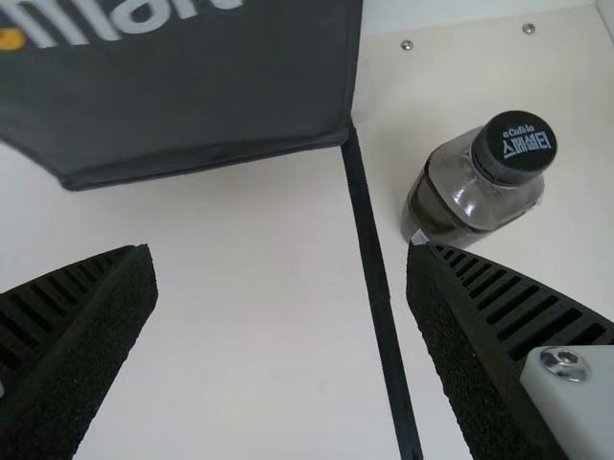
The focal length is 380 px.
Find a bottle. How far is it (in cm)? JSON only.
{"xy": [481, 181], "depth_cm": 22.2}
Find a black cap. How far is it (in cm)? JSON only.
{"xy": [514, 148], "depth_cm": 20.0}
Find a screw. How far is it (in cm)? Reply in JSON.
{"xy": [559, 359], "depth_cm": 6.2}
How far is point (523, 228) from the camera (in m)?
0.357
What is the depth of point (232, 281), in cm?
34.9
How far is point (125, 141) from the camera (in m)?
0.315
